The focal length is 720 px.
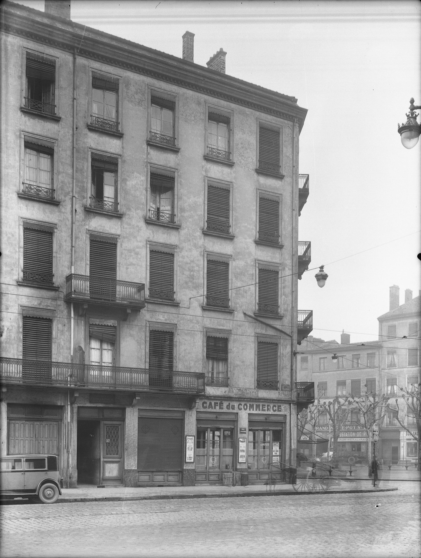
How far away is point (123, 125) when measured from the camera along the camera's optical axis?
3128 centimetres

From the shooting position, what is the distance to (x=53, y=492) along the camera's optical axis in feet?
71.1

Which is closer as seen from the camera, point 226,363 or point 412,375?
point 226,363

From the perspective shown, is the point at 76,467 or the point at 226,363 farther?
the point at 226,363

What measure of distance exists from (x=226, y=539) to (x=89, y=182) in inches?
754

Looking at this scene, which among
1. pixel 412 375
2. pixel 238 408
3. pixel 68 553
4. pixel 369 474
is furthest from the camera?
pixel 412 375

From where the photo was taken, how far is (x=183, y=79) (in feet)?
109

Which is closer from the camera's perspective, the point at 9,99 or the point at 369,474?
the point at 9,99

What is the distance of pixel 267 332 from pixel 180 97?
11.9 metres

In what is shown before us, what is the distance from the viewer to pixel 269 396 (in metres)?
34.8

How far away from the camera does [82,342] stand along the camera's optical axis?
29266 millimetres

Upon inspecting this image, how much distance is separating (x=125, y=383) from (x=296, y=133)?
16.1 m

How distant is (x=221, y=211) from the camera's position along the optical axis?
3444cm

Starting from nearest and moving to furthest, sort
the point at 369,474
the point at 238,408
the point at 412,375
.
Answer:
the point at 238,408, the point at 369,474, the point at 412,375

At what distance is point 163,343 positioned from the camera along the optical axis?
31.9 meters

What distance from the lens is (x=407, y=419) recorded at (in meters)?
72.3

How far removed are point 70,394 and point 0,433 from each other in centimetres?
314

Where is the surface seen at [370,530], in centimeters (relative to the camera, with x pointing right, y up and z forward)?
(352, -554, 1595)

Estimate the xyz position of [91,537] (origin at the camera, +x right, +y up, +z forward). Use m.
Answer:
(-2.30, -5.03, 14.08)

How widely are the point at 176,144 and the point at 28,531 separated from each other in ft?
70.7

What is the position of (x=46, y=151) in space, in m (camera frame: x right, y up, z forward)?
(-6.56, 5.10, 28.92)

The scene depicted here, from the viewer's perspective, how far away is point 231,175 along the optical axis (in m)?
34.9

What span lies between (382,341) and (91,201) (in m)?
52.1
